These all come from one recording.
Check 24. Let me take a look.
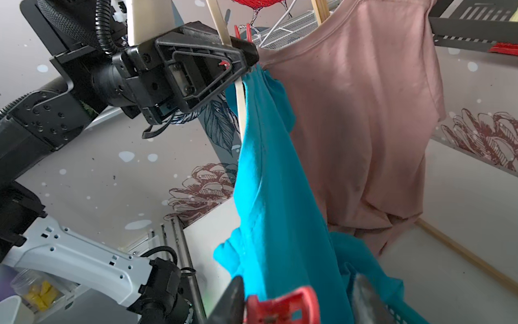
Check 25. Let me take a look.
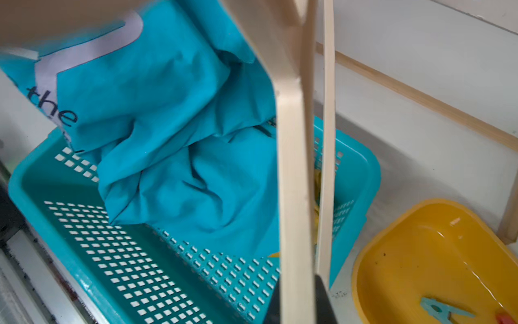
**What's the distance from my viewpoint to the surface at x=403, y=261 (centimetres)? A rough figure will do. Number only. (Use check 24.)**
53

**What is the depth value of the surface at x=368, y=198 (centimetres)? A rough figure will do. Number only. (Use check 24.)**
57

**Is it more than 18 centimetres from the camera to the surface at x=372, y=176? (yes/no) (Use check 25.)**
Yes.

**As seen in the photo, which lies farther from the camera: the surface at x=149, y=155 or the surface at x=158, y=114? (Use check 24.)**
surface at x=149, y=155

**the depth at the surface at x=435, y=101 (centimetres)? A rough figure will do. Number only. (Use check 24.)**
47

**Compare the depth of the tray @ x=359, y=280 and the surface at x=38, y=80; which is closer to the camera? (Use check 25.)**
surface at x=38, y=80

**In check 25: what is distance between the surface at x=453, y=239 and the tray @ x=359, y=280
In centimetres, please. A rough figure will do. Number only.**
14

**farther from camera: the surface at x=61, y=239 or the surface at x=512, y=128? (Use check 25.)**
surface at x=512, y=128

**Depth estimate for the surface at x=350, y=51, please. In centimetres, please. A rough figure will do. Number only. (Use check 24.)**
43

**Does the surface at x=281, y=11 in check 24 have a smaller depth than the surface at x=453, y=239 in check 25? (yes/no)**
No.

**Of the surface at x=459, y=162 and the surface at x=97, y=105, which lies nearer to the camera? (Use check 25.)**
surface at x=97, y=105

